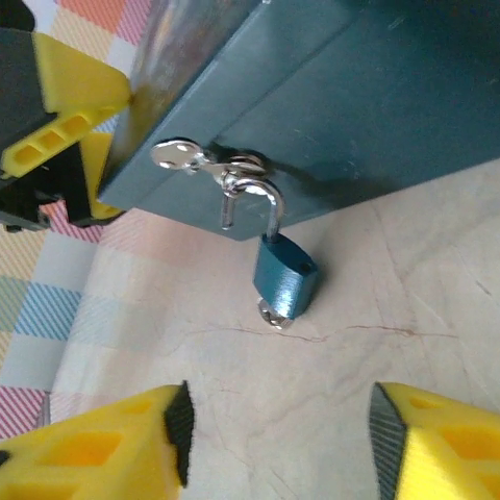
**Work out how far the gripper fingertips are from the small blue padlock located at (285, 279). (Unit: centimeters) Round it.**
6 centimeters.

